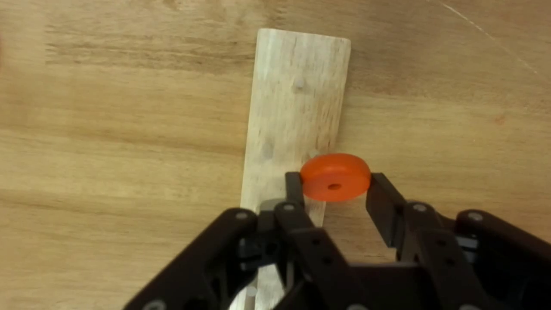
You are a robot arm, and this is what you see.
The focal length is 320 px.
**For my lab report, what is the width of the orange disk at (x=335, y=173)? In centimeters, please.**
3.4

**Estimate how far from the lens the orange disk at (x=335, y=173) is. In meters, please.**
0.155

